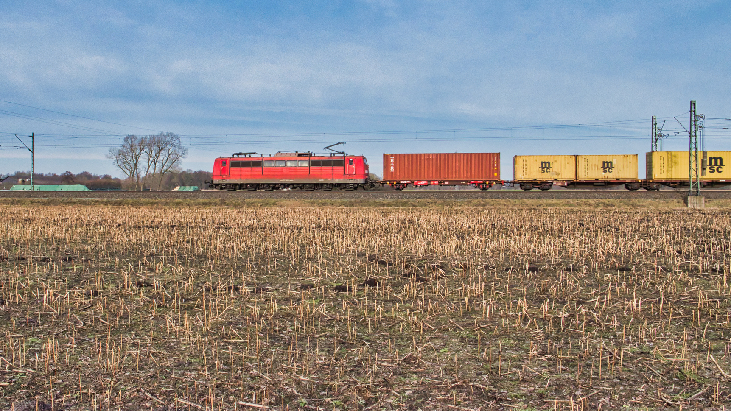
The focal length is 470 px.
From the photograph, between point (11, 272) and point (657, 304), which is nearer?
point (657, 304)

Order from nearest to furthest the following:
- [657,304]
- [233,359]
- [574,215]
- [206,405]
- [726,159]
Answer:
[206,405], [233,359], [657,304], [574,215], [726,159]

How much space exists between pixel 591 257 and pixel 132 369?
30.9ft

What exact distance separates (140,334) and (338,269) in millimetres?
4409

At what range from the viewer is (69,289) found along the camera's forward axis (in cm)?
720

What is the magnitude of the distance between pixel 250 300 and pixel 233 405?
3134 mm

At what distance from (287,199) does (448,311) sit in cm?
2362

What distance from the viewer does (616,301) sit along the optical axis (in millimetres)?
6694

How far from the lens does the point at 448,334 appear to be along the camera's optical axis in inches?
209

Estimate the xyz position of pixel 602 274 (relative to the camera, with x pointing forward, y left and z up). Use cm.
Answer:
(867, -428, -125)

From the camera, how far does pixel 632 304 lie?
6.30 metres

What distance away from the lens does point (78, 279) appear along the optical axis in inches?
315

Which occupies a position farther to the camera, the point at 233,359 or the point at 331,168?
the point at 331,168

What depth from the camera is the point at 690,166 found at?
27505 mm

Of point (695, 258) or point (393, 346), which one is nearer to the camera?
point (393, 346)

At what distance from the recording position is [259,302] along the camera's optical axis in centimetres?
653

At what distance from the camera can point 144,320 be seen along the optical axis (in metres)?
5.68

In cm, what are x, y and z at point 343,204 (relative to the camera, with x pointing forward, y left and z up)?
(2710, 131, 5)

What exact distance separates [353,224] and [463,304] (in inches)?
439

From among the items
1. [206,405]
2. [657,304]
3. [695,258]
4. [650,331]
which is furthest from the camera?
[695,258]

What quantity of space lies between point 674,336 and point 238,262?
7600 mm

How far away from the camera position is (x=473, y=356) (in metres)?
4.62

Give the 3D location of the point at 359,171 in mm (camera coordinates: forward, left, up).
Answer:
(39104, 511, 2843)
